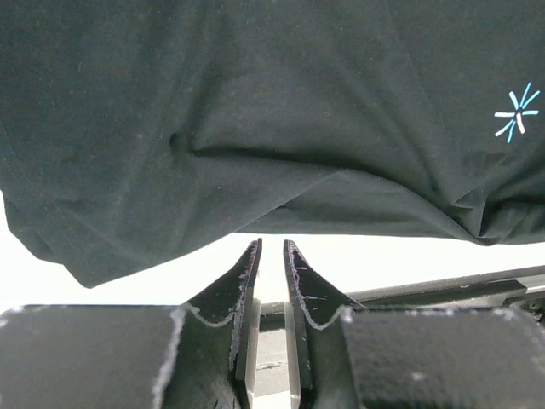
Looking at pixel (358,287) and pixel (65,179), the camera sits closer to pixel (65,179).
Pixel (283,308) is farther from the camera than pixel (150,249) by 115 millimetres.
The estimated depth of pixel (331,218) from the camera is 293 millimetres.
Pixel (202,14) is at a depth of 190 millimetres.
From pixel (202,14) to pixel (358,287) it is 302 millimetres.
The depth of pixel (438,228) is 327 millimetres.
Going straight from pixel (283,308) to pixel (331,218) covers 125 millimetres.
